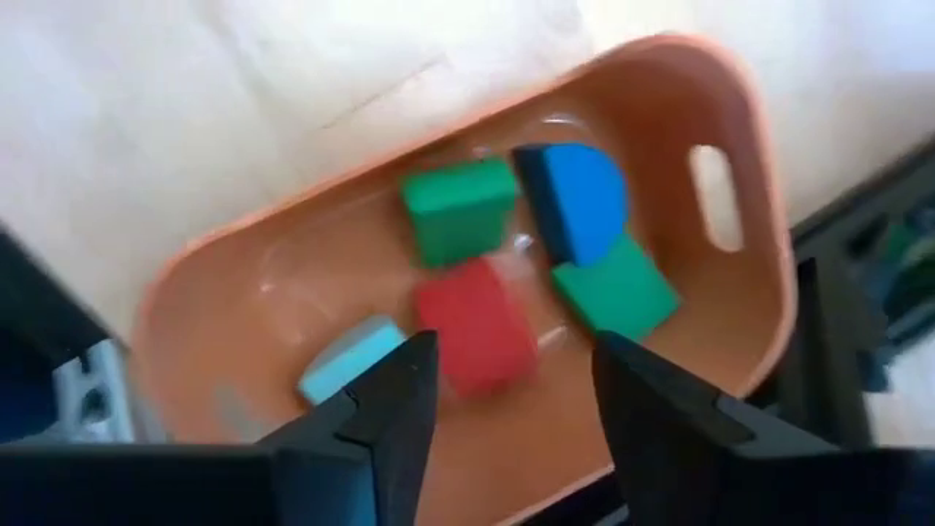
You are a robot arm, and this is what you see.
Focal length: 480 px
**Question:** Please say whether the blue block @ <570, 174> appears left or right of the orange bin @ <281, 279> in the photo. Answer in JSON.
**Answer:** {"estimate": "right"}

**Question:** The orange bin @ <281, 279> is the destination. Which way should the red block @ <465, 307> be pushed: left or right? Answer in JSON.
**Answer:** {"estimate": "left"}

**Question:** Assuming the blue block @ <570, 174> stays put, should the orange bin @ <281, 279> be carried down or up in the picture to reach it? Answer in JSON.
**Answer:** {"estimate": "up"}

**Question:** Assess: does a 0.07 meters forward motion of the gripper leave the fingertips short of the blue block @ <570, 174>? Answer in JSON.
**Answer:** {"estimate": false}

